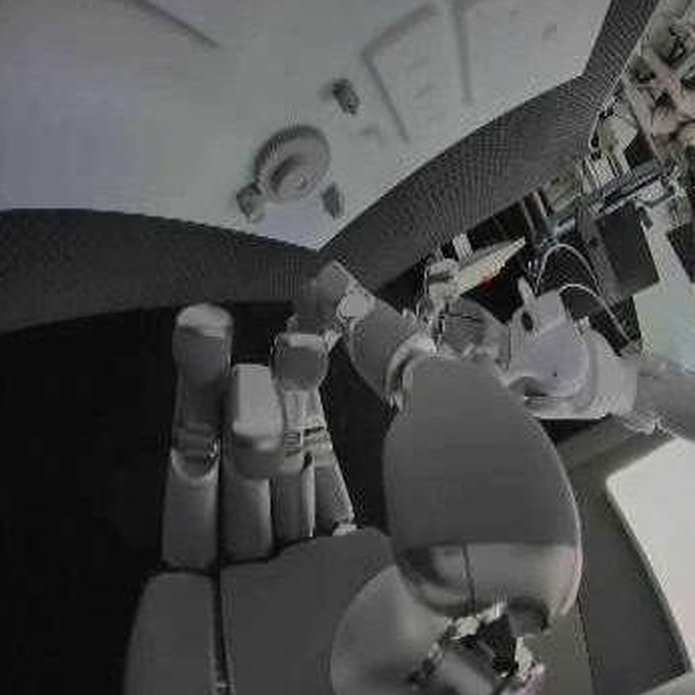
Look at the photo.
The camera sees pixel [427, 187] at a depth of 340 millimeters.
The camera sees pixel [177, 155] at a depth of 132 millimeters.
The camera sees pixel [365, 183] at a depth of 271 millimeters.
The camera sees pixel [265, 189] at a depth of 187 millimeters.
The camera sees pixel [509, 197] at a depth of 507 millimeters.
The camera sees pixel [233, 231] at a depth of 234 millimeters.
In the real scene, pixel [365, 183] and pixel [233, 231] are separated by 141 millimeters, point to point.
